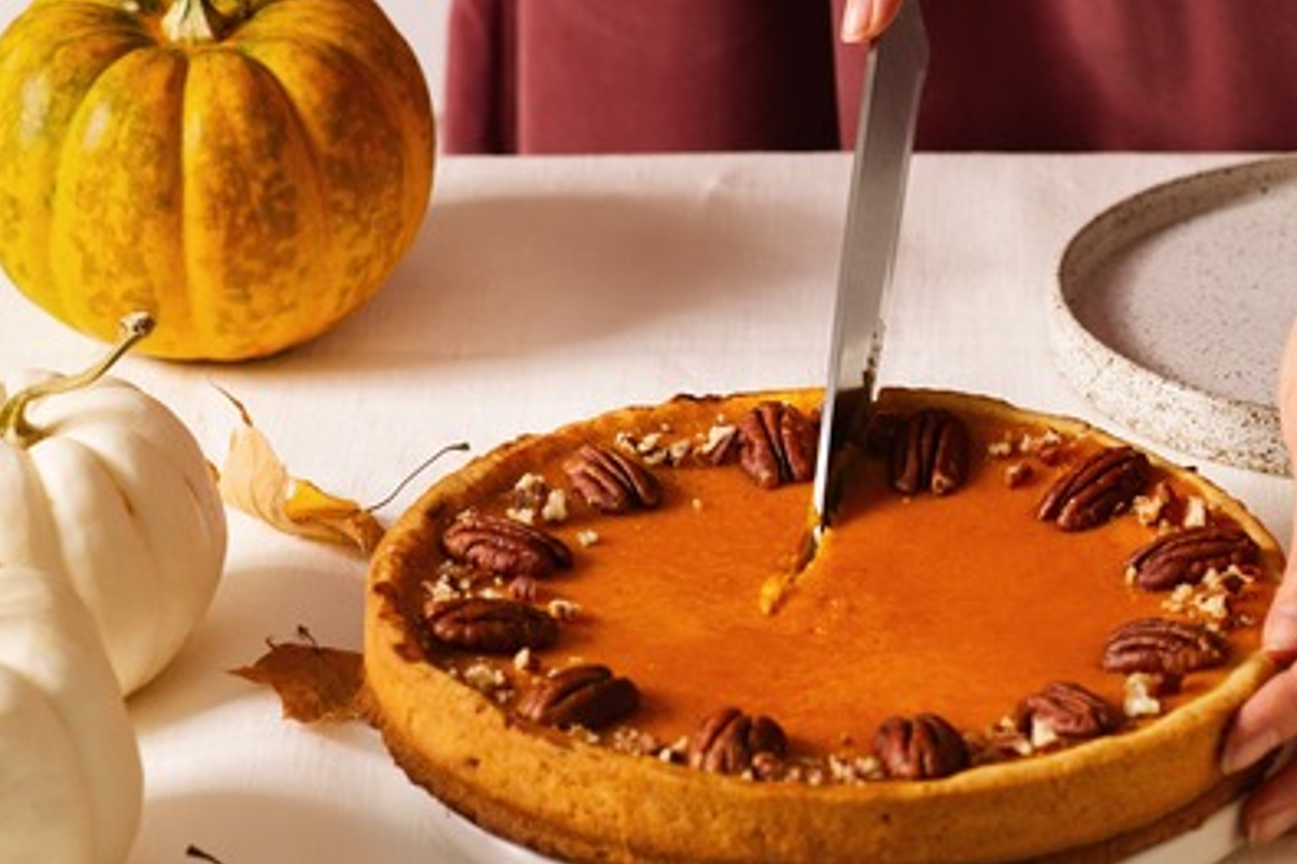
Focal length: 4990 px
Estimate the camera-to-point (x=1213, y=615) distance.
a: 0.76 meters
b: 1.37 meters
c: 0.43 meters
b
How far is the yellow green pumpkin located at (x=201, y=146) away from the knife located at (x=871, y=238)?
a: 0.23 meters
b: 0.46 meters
a
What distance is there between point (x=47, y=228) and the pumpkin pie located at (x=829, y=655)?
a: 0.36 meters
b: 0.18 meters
a
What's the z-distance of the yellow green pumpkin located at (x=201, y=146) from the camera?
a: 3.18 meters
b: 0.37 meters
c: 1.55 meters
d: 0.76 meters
c
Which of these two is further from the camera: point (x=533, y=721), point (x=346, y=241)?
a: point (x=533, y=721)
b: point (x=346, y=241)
b
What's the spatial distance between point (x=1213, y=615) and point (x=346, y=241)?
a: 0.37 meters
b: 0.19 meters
a
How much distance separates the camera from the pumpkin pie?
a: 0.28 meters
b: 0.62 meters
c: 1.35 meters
c
